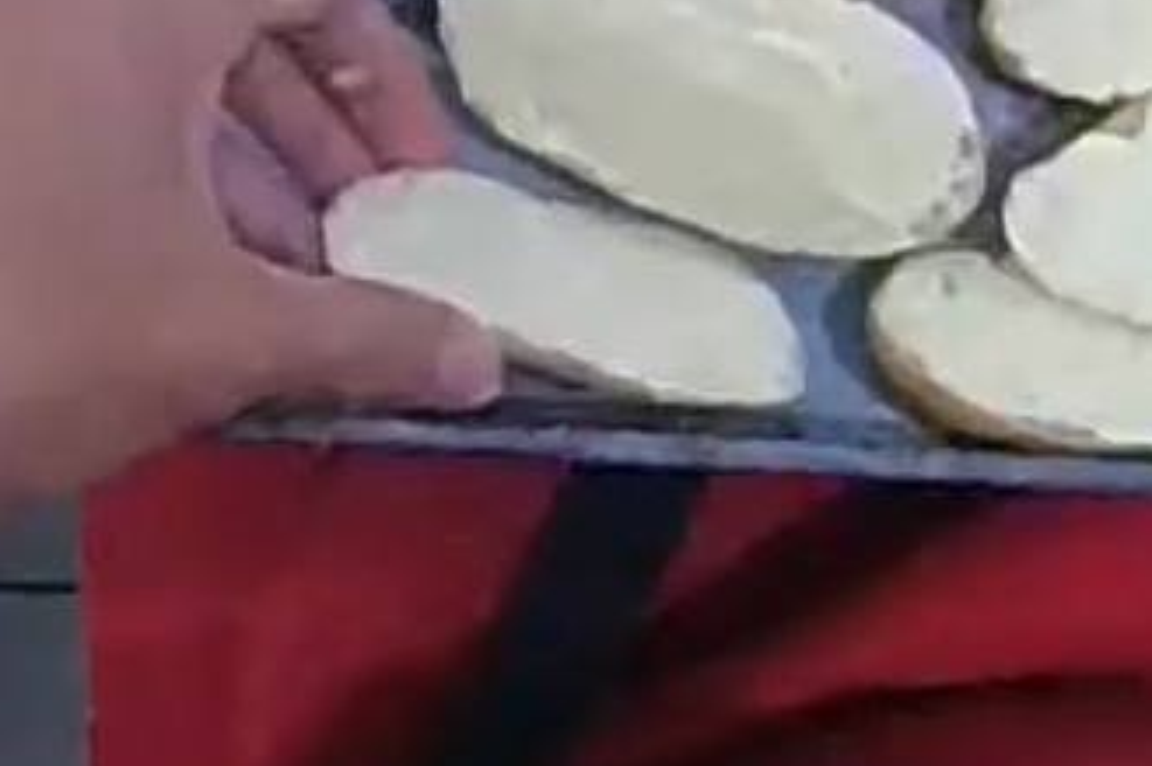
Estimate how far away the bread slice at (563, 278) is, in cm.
41.5
